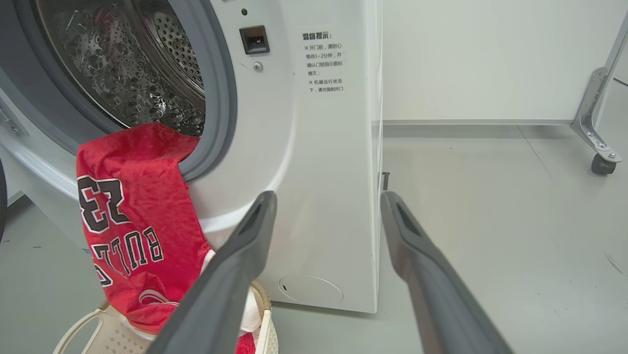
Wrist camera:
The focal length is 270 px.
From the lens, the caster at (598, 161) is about 64.7 centimeters away.
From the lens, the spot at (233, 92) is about 24.6 centimeters away.
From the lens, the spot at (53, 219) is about 45.3 centimeters away.
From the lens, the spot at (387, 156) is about 82.6 centimeters away.
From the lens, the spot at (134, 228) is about 38.7 centimeters away.
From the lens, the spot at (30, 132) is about 34.6 centimeters away.
